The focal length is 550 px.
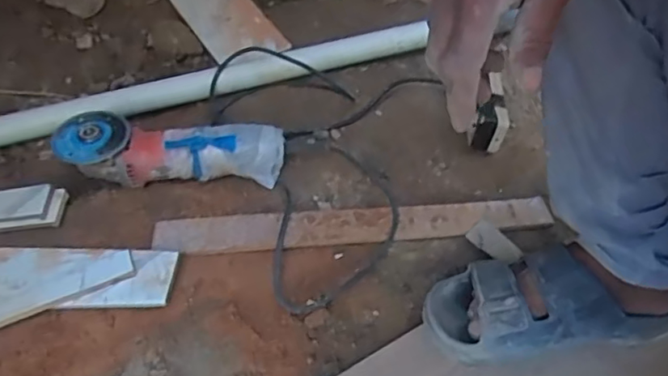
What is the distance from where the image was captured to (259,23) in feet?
3.315

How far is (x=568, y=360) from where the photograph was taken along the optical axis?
554mm

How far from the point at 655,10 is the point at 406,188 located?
1.337 ft

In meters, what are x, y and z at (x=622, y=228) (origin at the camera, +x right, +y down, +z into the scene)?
(0.264, 0.037, 0.506)

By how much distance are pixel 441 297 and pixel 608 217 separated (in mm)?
179

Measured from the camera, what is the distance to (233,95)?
879 millimetres

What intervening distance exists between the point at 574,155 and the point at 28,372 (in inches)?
22.93

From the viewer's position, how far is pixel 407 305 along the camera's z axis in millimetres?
629

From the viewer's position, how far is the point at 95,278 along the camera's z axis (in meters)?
0.618

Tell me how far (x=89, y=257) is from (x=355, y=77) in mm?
510

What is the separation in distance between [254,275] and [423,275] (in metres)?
0.199

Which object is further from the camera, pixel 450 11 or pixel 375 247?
pixel 375 247

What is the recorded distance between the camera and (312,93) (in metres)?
0.885

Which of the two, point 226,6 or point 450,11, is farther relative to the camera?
point 226,6

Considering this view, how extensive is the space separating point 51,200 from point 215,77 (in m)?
0.299

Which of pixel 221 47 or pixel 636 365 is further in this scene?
pixel 221 47

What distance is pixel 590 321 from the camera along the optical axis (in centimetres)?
53.2

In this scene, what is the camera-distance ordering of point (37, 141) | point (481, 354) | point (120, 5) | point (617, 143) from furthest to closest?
1. point (120, 5)
2. point (37, 141)
3. point (481, 354)
4. point (617, 143)

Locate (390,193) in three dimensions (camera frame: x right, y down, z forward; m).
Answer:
(0.075, 0.007, 0.740)

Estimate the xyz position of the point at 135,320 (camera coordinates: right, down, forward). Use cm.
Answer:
(-21.7, 14.4, 60.3)

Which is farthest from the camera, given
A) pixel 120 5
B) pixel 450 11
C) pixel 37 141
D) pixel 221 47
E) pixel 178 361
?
pixel 120 5

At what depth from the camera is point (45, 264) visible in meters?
0.644

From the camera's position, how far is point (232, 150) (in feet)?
2.371
